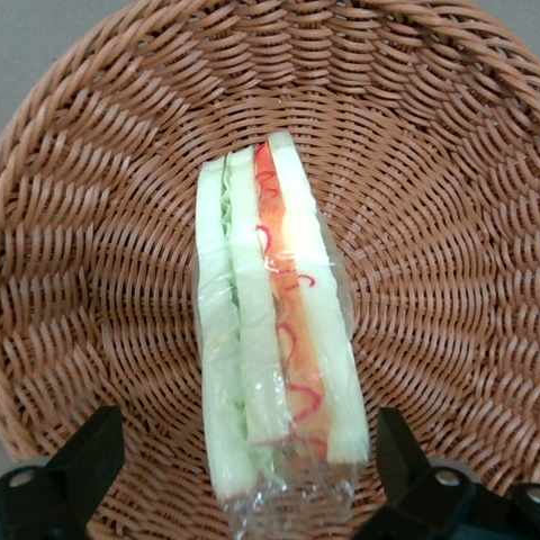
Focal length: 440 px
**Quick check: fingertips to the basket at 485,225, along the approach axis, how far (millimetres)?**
78mm

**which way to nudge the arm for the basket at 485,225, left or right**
right

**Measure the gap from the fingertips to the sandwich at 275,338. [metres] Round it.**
0.04m

